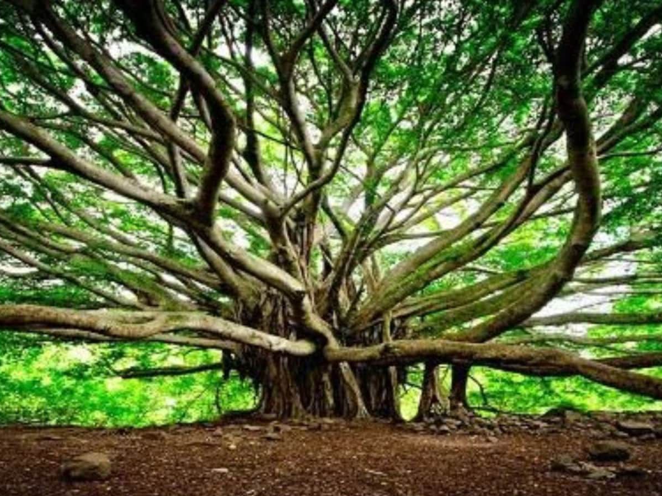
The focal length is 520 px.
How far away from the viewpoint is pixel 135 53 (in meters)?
4.17

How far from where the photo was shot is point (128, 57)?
4.20 m

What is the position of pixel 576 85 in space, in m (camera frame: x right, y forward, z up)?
(1.08, 2.29, 0.72)

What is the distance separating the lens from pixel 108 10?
368 centimetres

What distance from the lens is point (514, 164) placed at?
16.3 feet

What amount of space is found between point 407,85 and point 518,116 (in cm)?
114

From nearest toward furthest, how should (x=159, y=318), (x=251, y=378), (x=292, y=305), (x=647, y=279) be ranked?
1. (x=159, y=318)
2. (x=292, y=305)
3. (x=647, y=279)
4. (x=251, y=378)

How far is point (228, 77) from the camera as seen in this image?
4681mm

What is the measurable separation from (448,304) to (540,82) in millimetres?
2850

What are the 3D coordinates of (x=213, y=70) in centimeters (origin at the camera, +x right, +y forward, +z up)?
(-90, 393, 135)

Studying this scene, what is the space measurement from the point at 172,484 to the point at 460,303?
3.93 meters

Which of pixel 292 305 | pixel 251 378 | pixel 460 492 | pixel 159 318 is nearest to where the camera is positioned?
pixel 460 492

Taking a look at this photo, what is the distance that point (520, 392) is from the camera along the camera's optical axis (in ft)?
32.5

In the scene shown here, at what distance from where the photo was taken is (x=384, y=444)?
156 inches

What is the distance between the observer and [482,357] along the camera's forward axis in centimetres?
364

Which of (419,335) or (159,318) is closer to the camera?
(159,318)

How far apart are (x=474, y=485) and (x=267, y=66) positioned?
12.1 feet

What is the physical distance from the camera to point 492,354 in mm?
3603

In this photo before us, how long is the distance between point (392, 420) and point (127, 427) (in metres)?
2.78

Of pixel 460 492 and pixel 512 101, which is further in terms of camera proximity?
pixel 512 101

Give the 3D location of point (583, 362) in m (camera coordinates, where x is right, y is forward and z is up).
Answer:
(1.51, 3.11, -0.69)

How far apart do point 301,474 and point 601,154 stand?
3.36m

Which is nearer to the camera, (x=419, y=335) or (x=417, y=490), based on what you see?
(x=417, y=490)
